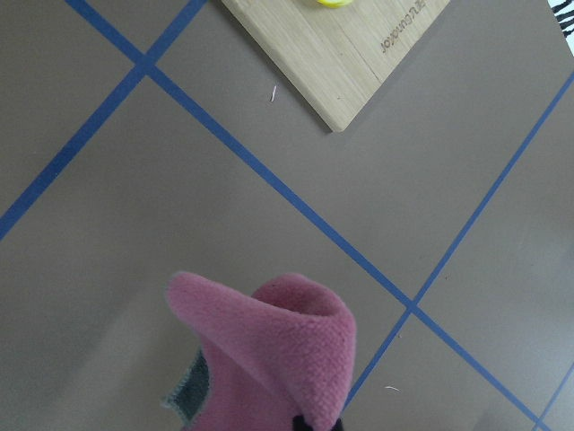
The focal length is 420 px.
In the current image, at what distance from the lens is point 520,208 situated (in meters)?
0.561

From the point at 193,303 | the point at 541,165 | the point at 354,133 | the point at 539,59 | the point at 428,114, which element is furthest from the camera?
the point at 541,165

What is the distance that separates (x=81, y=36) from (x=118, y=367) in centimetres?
26.9

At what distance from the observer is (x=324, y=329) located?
0.152m

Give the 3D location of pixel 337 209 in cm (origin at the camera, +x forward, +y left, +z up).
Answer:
(43.1, -5.2, 0.9)

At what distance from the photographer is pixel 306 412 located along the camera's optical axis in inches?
5.71

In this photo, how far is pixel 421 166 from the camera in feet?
1.541

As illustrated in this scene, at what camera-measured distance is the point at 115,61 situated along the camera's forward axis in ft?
1.039

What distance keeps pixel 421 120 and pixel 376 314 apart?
22.4 cm

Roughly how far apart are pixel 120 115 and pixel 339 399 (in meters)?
0.274

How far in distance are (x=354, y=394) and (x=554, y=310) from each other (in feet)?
1.227

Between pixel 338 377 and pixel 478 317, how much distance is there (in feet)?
1.603

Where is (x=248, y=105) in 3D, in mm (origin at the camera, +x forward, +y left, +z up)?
(369, 34, 99)

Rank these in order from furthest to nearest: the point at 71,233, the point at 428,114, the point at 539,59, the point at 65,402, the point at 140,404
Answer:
the point at 539,59 → the point at 428,114 → the point at 140,404 → the point at 65,402 → the point at 71,233

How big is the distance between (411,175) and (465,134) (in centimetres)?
9.0

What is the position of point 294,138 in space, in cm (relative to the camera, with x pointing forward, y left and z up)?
(39.4, -0.7, 7.5)

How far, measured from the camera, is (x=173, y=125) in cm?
34.4

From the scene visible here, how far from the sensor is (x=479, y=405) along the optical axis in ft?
1.989

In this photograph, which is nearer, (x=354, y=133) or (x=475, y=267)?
(x=354, y=133)

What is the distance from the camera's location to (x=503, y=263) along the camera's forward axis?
568mm

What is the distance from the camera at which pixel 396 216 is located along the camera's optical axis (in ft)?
1.537

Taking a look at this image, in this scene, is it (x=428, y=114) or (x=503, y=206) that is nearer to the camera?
(x=428, y=114)

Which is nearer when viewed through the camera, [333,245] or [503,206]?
[333,245]
